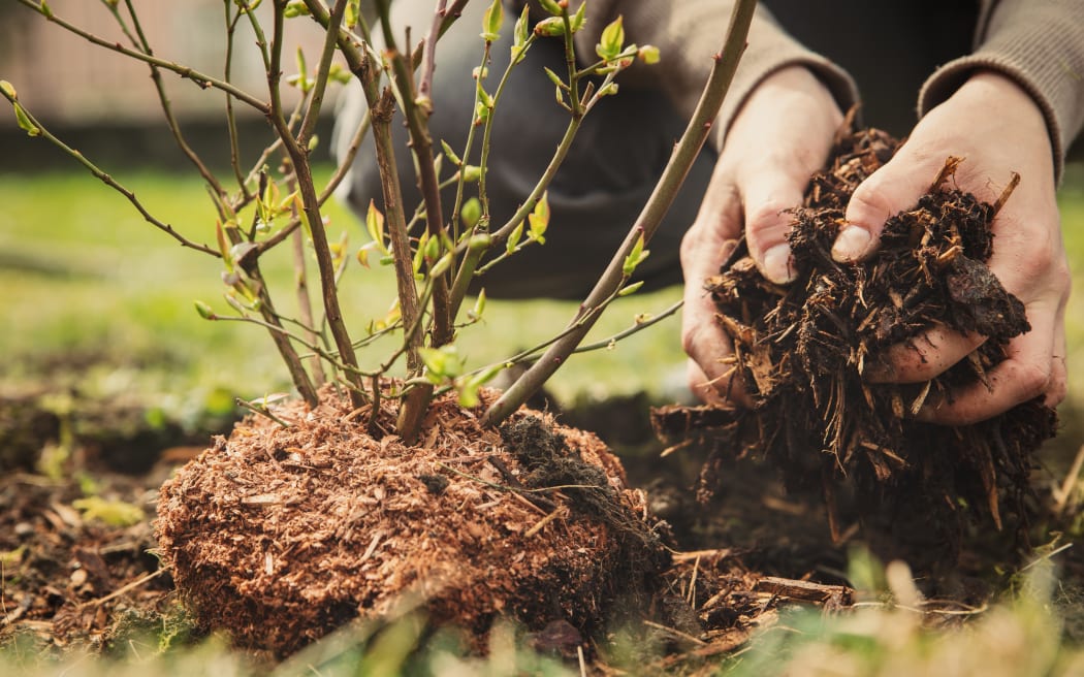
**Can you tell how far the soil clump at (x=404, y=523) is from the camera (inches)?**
approximately 16.8 in

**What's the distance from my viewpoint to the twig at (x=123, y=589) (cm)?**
approximately 50.6 cm

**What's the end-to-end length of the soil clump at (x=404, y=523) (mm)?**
approximately 189 mm

